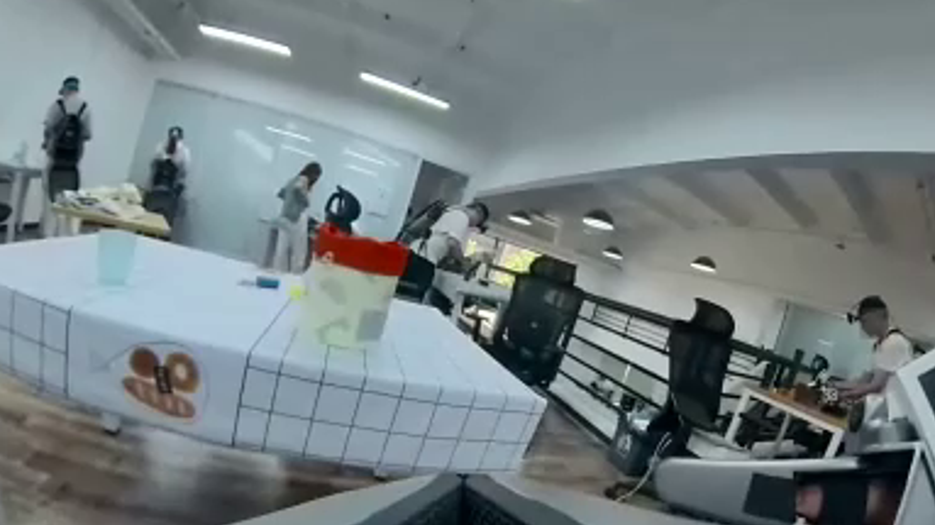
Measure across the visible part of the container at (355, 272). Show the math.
Physical size ≈ 16.4 cm
Edge pixels: (309, 280), (392, 302)
Size in pixels = √((392 − 309)² + (302 − 280)²) = 86 px
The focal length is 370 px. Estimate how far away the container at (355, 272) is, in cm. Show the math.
Depth = focal length × physical size / size in pixels = 370 × 16.4 / 86 = 70.6 cm
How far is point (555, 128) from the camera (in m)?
4.282
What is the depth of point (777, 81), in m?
1.730
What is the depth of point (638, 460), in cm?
201.1
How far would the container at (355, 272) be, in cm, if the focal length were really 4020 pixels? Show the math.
Depth = focal length × physical size / size in pixels = 4020 × 16.4 / 86 = 766.6 cm
